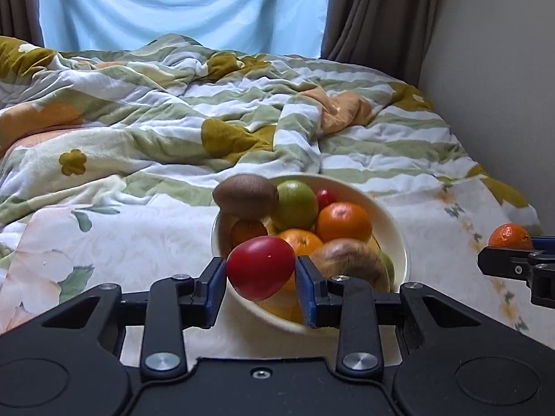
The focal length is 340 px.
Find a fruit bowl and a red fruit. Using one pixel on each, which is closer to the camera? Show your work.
Fruit bowl: pixel (394, 235), depth ≈ 33.1 cm
Red fruit: pixel (260, 268), depth ≈ 14.2 cm
Depths: 14.2 < 33.1
Closer to the camera: red fruit
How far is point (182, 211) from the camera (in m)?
0.376
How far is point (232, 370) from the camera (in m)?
0.060
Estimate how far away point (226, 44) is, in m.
1.374
